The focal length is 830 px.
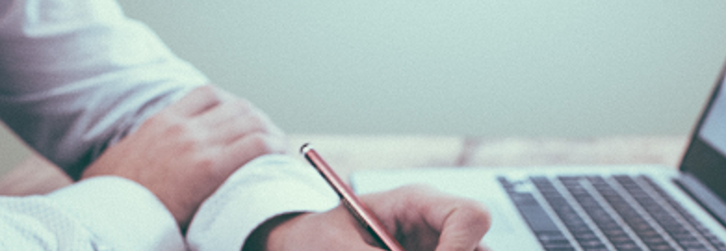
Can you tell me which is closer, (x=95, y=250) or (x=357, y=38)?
(x=95, y=250)

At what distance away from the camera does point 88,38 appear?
90 cm

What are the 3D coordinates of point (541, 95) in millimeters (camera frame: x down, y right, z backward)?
(-74, 441, -2022)

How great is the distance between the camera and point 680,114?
6.62ft

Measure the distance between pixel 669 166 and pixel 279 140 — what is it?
423mm

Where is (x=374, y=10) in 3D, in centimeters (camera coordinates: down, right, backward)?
(-27, 3, -198)

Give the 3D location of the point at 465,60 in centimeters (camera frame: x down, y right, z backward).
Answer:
(-16, 25, -200)

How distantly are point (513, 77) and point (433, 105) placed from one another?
21 centimetres

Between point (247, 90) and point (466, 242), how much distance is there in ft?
5.27

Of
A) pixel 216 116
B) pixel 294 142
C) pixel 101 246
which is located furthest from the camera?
pixel 294 142

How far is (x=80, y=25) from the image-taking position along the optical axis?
90 centimetres

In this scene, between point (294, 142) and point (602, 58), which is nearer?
point (294, 142)

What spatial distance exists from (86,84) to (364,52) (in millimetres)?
1171

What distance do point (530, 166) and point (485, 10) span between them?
1097 mm

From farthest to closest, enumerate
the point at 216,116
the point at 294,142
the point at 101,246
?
the point at 294,142 → the point at 216,116 → the point at 101,246

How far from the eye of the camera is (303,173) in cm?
70

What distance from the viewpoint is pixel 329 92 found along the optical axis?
2.05 meters

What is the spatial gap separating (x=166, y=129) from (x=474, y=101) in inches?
52.4

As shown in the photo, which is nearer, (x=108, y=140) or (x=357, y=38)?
(x=108, y=140)

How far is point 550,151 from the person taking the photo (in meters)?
0.98

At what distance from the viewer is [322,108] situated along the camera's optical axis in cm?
207

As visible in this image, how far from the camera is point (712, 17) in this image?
1923mm

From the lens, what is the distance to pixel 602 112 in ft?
6.66
